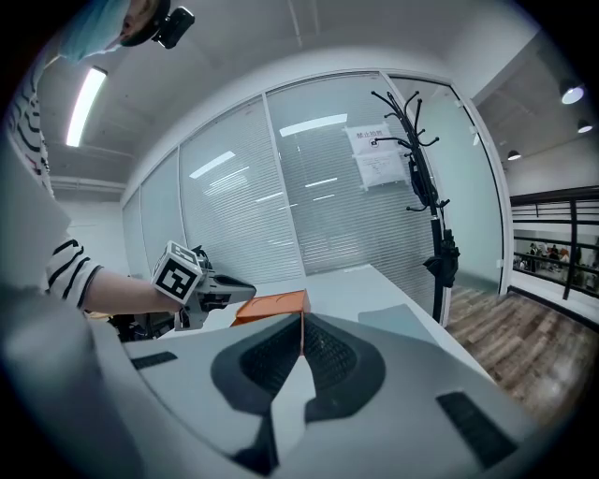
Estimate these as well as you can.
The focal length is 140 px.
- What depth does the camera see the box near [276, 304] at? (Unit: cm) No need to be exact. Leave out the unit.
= 48
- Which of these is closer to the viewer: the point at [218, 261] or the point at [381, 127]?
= point at [381, 127]
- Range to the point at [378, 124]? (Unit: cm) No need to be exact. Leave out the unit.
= 78
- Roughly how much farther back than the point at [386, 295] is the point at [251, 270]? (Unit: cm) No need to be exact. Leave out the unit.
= 60
